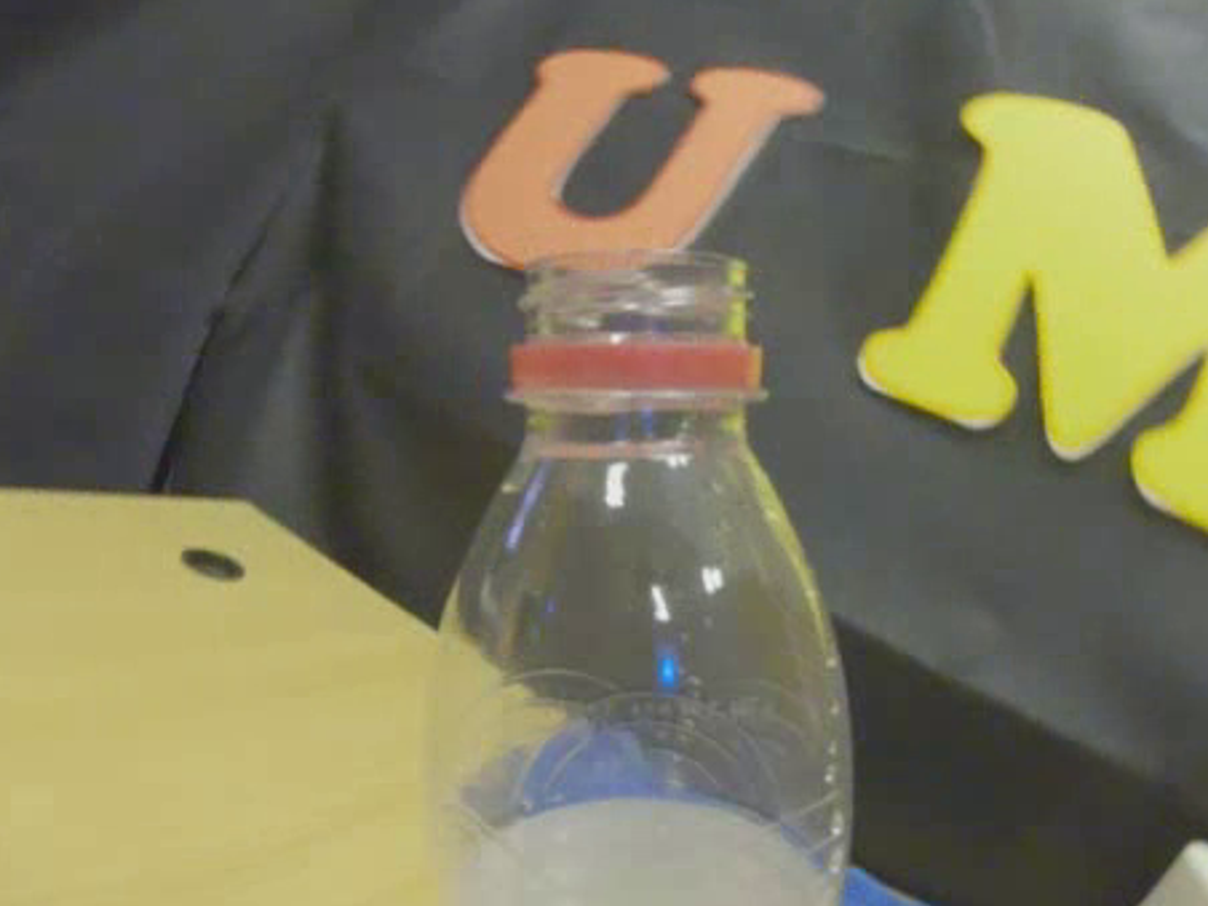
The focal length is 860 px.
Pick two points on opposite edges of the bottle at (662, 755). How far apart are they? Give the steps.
Actual size ≈ 5.2 cm
Endpoints: (431, 755), (848, 755)
Size in the image = 848 − 431 = 417 px
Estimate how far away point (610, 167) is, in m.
0.764
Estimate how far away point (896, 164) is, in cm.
62.5
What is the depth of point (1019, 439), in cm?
55.3
